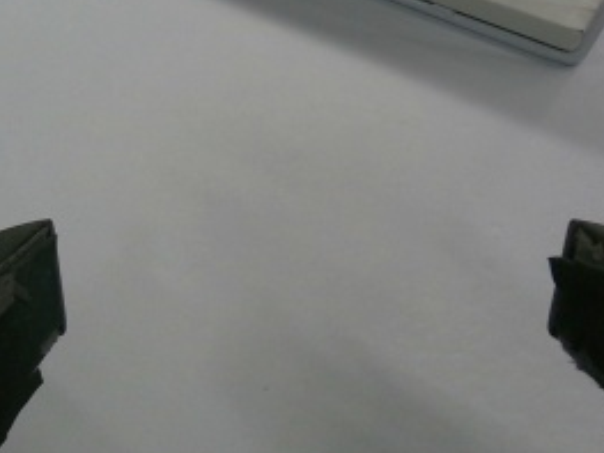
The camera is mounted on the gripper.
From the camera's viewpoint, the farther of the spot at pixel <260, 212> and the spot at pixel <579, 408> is the spot at pixel <260, 212>.
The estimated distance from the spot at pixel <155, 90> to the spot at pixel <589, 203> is 16.3 centimeters.
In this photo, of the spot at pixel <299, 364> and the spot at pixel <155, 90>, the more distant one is the spot at pixel <155, 90>.
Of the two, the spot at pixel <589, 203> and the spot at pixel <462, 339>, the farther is the spot at pixel <589, 203>.
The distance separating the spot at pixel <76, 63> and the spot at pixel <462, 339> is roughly 18.3 centimeters.
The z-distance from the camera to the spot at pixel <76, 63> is 20.3 centimeters.
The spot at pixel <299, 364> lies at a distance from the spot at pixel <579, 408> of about 7.3 centimeters.
